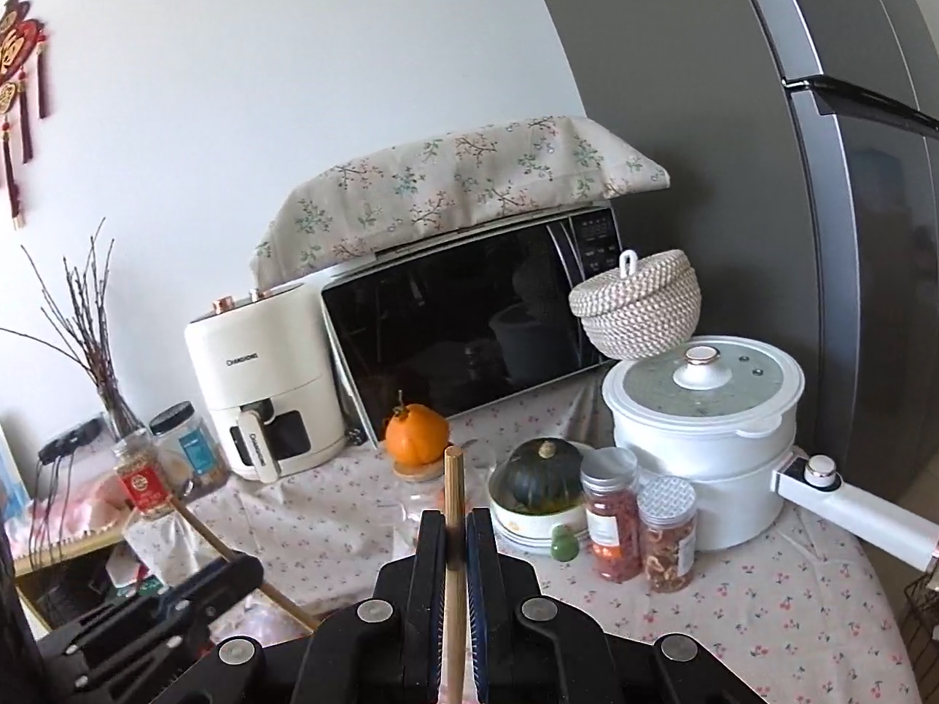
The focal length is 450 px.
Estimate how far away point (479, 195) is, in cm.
55.3
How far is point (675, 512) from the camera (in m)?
0.37
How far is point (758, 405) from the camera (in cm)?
36.6
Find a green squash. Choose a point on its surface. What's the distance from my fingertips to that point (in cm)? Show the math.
Where the fingertips would meet: at (462, 532), depth ≈ 12.9 cm
Green squash: at (537, 479), depth ≈ 52.0 cm
Ahead = object depth - fingertip depth = 52.0 - 12.9 = 39.1 cm
Right of the fingertips ≈ 9.2 cm
Down from the fingertips ≈ 4.7 cm
Total distance = √(ahead² + right² + down²) = √(39.1² + 9.2² + 4.7²) = 40.4 cm
